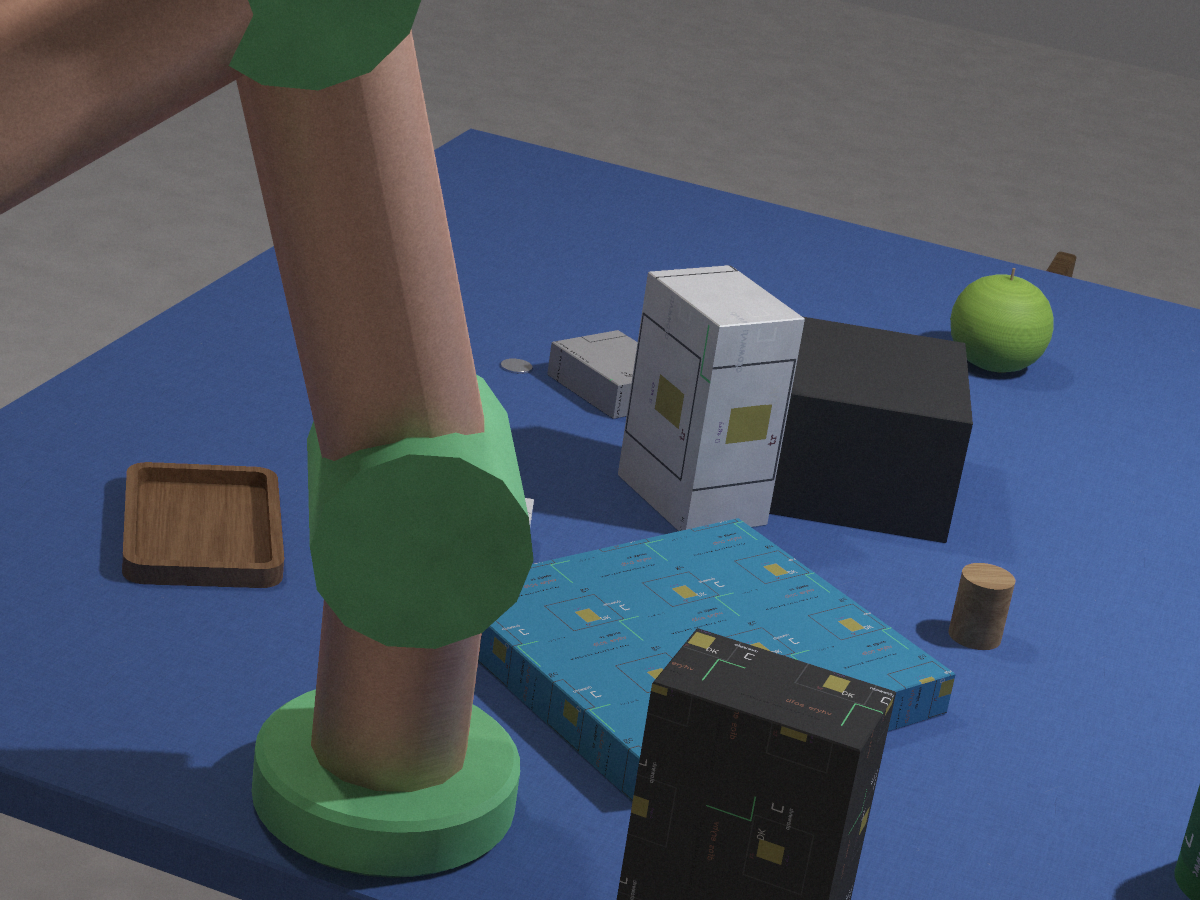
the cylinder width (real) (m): 0.03
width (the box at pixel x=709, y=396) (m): 0.11
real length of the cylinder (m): 0.06
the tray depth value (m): 1.46
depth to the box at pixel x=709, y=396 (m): 1.50
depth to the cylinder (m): 1.44
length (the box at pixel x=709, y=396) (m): 0.18
